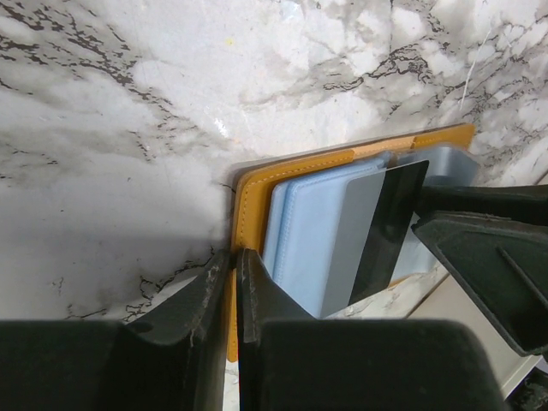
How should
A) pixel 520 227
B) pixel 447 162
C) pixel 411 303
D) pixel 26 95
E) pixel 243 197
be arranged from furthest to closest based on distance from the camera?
pixel 411 303 > pixel 447 162 > pixel 520 227 > pixel 243 197 > pixel 26 95

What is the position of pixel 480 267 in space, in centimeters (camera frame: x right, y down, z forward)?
(9.5, 2.9, 17.5)

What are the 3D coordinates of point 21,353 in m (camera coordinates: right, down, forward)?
(-0.022, 0.013, 0.031)

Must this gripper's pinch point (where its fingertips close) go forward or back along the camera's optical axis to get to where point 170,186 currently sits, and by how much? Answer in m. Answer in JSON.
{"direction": "back", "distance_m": 0.029}

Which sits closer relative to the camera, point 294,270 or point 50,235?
point 50,235

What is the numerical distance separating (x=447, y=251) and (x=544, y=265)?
0.123ft

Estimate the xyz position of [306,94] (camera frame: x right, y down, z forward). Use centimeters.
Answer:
(1.1, -4.0, 13.5)

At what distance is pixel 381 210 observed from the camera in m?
0.180

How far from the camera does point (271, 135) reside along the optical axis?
135 millimetres

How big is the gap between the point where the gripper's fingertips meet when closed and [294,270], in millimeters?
29

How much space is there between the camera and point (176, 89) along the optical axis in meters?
0.105

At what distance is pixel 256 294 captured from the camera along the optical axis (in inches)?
3.69

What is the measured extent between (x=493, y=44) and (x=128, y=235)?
0.199 metres

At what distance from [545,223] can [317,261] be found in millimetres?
115

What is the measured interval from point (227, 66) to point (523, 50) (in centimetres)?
19.3

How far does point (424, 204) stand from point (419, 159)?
0.077 ft

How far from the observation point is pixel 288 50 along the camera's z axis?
122mm

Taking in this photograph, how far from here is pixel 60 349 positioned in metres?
0.031

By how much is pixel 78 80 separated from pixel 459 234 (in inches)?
6.42

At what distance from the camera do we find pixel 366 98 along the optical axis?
156 millimetres

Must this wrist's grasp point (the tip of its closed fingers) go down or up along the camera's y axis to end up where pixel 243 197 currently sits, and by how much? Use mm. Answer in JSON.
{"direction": "up", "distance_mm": 23}

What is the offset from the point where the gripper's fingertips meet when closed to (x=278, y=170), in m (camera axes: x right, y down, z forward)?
(0.017, -0.033, -0.010)

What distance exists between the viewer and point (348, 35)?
0.134 m

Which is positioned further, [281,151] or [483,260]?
[483,260]

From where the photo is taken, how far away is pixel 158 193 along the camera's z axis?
4.63 inches

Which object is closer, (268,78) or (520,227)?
(268,78)

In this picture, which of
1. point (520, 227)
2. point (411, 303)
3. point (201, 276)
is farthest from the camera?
point (411, 303)
